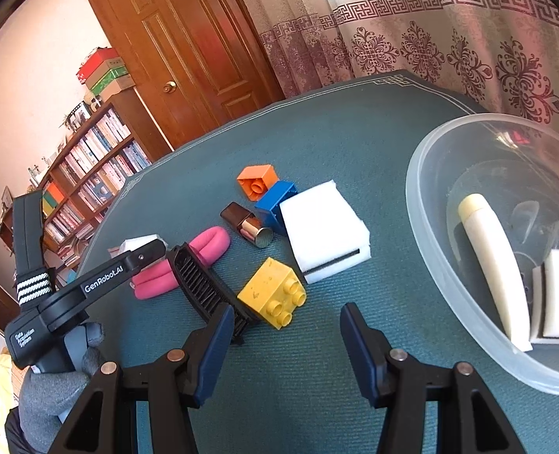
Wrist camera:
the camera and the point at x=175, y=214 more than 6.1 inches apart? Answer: yep
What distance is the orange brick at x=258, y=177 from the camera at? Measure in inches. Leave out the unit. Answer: 8.4
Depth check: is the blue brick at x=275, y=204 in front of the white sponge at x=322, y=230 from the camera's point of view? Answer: nope
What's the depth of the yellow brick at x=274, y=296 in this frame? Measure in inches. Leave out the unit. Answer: 5.0
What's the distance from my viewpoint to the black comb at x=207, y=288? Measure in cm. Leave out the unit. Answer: 16.3
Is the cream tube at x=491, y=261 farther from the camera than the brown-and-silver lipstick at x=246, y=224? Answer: nope
